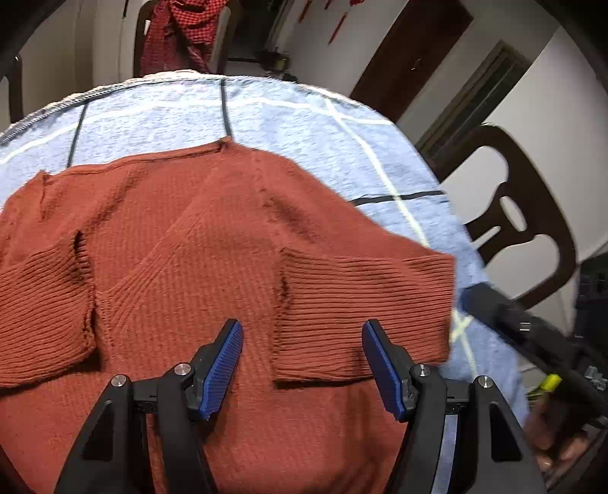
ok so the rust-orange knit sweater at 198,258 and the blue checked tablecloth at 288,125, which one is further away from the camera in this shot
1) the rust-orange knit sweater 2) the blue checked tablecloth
2
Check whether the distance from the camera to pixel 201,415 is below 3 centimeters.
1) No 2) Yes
1
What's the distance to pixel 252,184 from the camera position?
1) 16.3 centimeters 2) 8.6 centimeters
1
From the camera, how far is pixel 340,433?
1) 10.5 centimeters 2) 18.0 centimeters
1
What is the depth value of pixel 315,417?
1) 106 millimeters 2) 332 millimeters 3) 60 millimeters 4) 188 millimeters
1
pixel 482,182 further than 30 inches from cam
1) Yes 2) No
2
